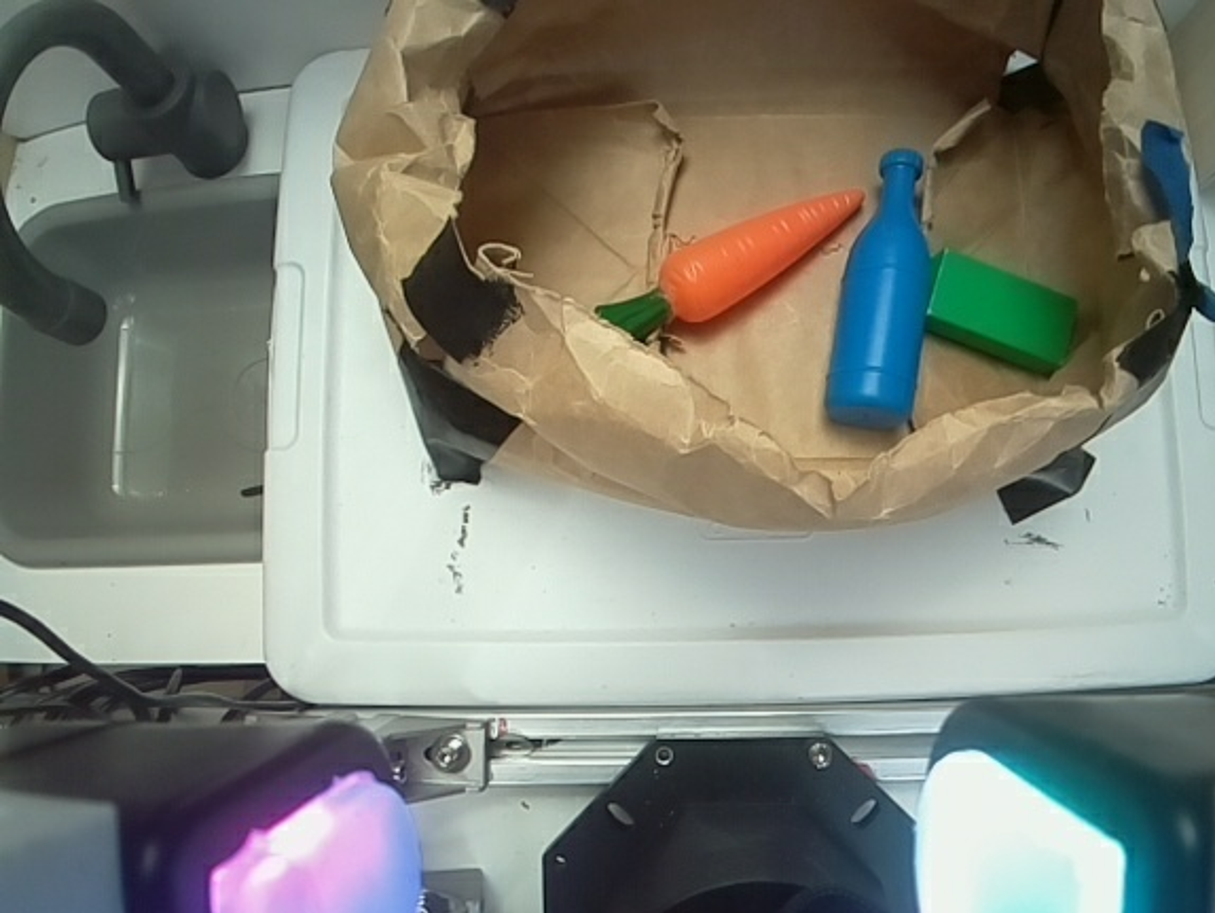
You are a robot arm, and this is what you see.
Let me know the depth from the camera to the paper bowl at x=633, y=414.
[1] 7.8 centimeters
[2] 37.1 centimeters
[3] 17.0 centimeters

[3]

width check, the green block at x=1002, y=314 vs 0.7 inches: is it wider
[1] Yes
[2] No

[1]

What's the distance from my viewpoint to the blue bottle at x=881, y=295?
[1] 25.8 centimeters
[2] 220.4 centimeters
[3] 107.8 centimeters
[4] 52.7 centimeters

[1]

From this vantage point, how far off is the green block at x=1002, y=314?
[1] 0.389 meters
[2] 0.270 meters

[2]

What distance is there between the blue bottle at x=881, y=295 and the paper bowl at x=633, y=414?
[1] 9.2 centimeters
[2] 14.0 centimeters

[2]

